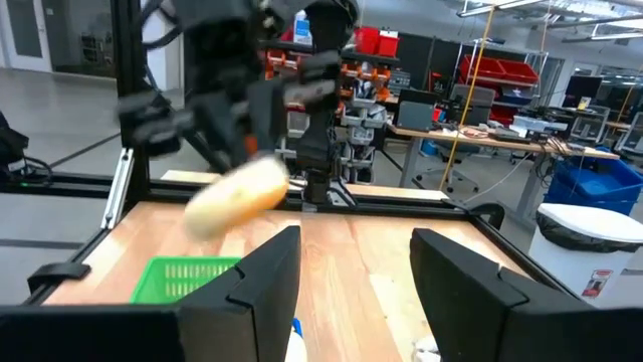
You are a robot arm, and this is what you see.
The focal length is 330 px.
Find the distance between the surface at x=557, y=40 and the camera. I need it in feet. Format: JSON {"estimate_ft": 15.5}
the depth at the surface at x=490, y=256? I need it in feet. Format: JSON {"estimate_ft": 2.0}
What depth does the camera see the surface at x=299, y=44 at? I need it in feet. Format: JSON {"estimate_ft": 6.9}
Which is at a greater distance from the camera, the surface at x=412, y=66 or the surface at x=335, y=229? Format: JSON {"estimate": "surface at x=412, y=66"}
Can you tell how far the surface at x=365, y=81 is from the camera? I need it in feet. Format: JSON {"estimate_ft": 7.1}
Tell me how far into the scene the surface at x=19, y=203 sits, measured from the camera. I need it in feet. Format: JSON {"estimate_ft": 7.1}
